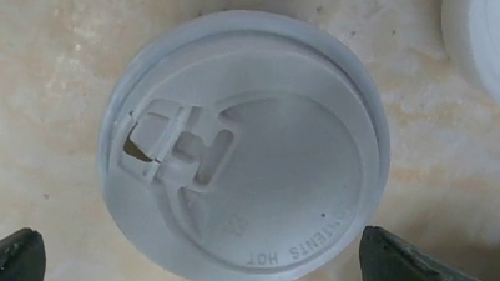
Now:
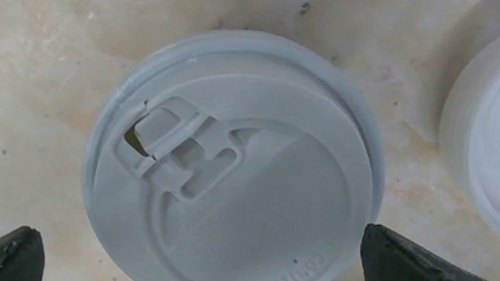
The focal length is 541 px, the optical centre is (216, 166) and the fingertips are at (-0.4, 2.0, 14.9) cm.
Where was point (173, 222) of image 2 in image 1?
[198, 214]
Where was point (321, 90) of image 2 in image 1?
[291, 48]
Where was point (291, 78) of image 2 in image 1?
[257, 46]
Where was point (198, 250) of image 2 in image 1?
[229, 232]
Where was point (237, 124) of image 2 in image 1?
[222, 105]
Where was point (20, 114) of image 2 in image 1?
[49, 158]
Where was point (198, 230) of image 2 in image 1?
[223, 213]
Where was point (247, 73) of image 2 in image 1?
[215, 55]
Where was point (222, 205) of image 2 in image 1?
[237, 183]
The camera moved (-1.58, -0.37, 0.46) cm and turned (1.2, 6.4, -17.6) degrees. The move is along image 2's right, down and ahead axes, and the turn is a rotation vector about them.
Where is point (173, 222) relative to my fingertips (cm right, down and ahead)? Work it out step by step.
Same point in image 1: (198, 214)
Lens distortion: small
Corrected for the turn = (198, 214) rotated by (-1.2, -6.4, 17.6) degrees = (122, 209)
Shift in x = 122 - 173 = -51 px
Pixels from centre = 122 - 216 = -94 px
Depth = (focal length · move right - pixels from centre · move ahead) / shift = (541 · (-1.58) - (-94) · 0.46) / (-51) = (-854.78 - (-43.24)) / (-51) = -811.54 / (-51) = 15.9 cm
Right of the camera = (x - centre x) · depth / focal length = (173 - 216) · 15.9 / 541 = -1.3 cm
Down from the camera = (y - centre y) · depth / focal length = (222 - 166) · 15.9 / 541 = 1.6 cm
Offset = (right, down, depth) - fingertips = (-1.3, 1.6, 15.9) - (-0.4, 2.0, 14.9) = (-0.9, -0.4, 1.0) cm
Between the fingers? maybe
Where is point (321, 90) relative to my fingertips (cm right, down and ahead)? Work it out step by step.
Same point in image 1: (291, 48)
Lens distortion: small
Corrected for the turn = (291, 48) rotated by (-1.2, -6.4, 17.6) degrees = (261, 80)
Shift in x = 261 - 321 = -60 px
Pixels from centre = 261 - 216 = 45 px
Depth = (focal length · move right - pixels from centre · move ahead) / shift = (541 · (-1.58) - 45 · 0.46) / (-60) = (-854.78 - 20.7) / (-60) = -875.48 / (-60) = 14.6 cm
Right of the camera = (x - centre x) · depth / focal length = (321 - 216) · 14.6 / 541 = 2.8 cm
Down from the camera = (y - centre y) · depth / focal length = (90 - 166) · 14.6 / 541 = -2.1 cm
Offset = (right, down, depth) - fingertips = (2.8, -2.1, 14.6) - (-0.4, 2.0, 14.9) = (3.2, -4.1, -0.3) cm
Between the fingers? no
